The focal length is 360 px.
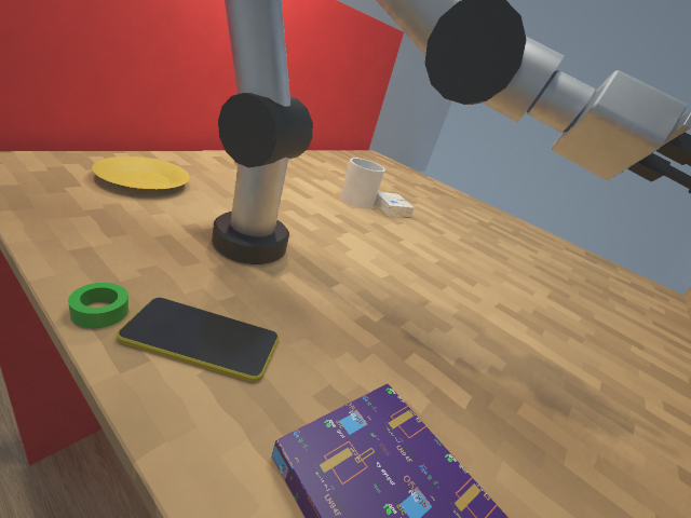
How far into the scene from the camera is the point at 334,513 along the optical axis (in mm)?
247

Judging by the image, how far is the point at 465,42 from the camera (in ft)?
1.05

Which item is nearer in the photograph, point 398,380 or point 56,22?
point 398,380

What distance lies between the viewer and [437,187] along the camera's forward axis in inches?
46.73

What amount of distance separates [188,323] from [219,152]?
0.63 metres

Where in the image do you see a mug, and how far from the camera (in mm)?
[362, 182], 800 mm

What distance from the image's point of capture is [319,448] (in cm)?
28.4

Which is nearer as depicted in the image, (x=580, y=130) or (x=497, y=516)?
(x=497, y=516)

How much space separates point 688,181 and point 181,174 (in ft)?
2.38

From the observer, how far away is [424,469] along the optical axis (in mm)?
293

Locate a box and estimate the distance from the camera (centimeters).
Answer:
[393, 205], 82.1 centimeters

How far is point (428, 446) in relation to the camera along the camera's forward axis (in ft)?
1.02

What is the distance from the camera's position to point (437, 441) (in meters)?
0.32

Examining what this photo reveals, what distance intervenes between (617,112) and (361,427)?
1.127 feet

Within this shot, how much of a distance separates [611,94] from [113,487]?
4.494ft

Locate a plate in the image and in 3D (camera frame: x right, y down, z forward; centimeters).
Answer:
(140, 173), at (-38.1, -16.0, 66.7)

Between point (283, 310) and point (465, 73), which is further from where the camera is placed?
point (283, 310)

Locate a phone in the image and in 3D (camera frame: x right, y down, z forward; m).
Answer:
(201,339), at (-0.147, 0.082, 0.365)

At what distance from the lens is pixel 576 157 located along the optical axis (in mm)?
358

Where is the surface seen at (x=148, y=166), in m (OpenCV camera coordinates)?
(-0.378, -0.177, 0.687)

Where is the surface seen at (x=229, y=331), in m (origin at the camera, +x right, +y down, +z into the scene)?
(-0.124, 0.078, 0.384)
